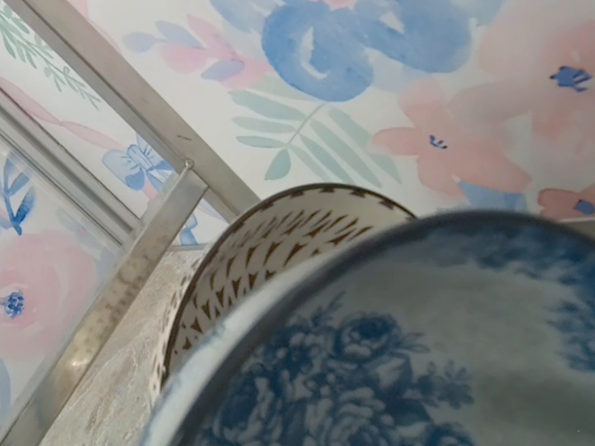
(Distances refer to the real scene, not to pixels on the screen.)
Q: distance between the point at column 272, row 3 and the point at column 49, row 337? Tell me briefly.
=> I'd say 16.7 inches.
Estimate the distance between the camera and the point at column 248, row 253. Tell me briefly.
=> That's 6.0 inches.
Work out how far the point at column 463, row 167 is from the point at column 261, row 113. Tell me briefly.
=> Just about 4.6 inches.
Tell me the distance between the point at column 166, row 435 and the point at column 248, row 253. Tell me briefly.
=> Best guess: 3.1 inches.
